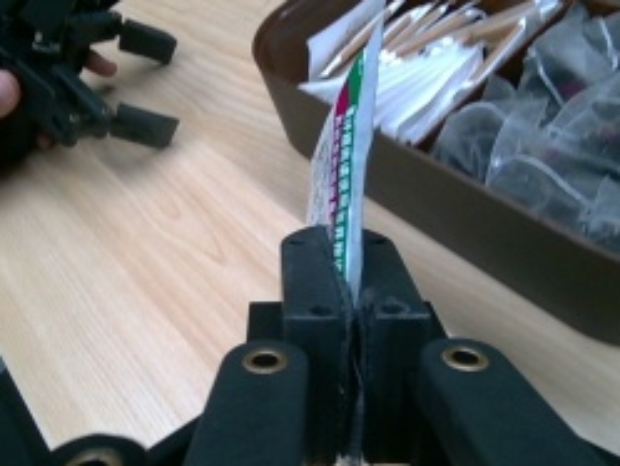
Q: For the log: distance between the point at (397, 310) and the brown compartment box near (558, 270)?
A: 5.7 inches or so.
